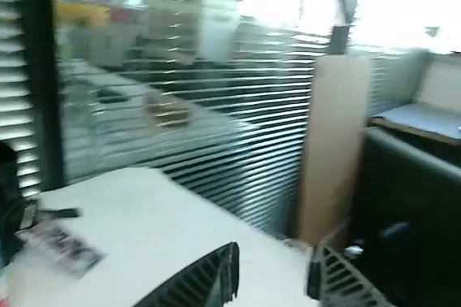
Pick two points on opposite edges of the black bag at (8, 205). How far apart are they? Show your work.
Real size ≈ 14.4 cm
Endpoints: (8, 146), (8, 262)
Apparent size = 262 − 146 = 116 px
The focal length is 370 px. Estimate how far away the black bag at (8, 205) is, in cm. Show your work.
Distance = focal length × real size / apparent size = 370 × 14.4 / 116 = 45.9 cm
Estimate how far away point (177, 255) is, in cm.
51.3
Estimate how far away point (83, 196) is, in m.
0.619
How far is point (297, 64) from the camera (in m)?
0.988
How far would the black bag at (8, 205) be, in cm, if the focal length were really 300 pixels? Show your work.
Distance = focal length × real size / apparent size = 300 × 14.4 / 116 = 37.2 cm
